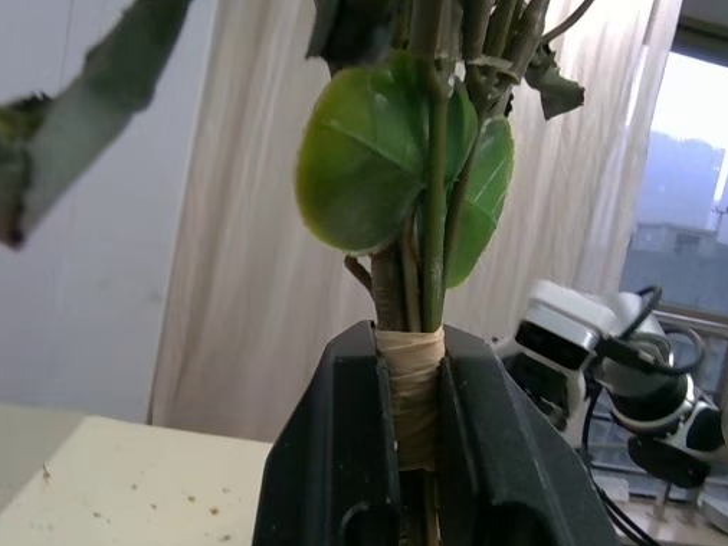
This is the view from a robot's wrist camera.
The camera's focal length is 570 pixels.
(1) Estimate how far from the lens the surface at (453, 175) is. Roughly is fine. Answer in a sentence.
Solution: It's roughly 0.08 m from the lens.
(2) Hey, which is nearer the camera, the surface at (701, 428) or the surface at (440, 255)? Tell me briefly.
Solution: Closer: the surface at (440, 255)
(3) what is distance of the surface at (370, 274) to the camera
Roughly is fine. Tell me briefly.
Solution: 0.09 m, roughly.
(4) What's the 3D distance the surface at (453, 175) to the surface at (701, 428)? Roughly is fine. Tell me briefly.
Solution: About 0.43 m.
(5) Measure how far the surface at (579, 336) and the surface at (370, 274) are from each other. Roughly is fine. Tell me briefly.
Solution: Estimated: 0.32 m.
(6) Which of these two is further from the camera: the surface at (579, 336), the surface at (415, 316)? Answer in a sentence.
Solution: The surface at (579, 336) is more distant.
